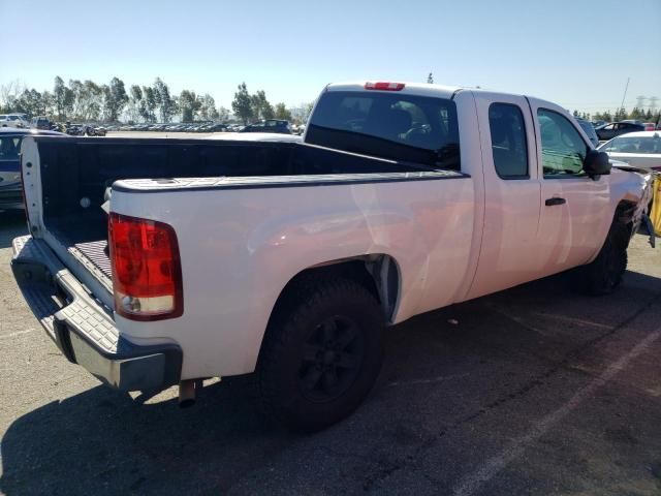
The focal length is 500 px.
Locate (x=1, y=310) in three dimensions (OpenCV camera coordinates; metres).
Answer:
(-3.05, 0.58, 4.62)

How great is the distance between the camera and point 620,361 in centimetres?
392

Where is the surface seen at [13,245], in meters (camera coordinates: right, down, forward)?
(-2.24, -0.02, 3.53)

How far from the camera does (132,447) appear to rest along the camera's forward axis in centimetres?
271

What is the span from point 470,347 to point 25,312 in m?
3.98

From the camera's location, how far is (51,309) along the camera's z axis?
282 centimetres

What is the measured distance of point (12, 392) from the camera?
323cm

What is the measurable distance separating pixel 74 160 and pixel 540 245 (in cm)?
366

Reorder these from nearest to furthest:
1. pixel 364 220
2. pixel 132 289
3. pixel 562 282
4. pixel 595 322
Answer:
pixel 132 289 → pixel 364 220 → pixel 595 322 → pixel 562 282

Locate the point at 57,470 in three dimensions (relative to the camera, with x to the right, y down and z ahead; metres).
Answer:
(-1.37, 1.12, 2.50)

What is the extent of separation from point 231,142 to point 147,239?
2686 millimetres

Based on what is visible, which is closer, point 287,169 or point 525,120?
point 525,120

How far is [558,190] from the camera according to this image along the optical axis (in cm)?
402

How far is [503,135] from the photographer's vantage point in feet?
12.3

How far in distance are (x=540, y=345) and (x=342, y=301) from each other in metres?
2.30

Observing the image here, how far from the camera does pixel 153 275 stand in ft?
6.84

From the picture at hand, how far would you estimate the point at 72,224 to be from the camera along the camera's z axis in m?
3.73

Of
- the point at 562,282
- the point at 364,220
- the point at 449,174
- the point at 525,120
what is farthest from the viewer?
the point at 562,282

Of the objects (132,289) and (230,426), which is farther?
(230,426)

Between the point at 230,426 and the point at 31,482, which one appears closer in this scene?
the point at 31,482

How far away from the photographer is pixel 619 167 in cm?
543

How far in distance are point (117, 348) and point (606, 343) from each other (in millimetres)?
3906

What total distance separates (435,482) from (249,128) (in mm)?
44252
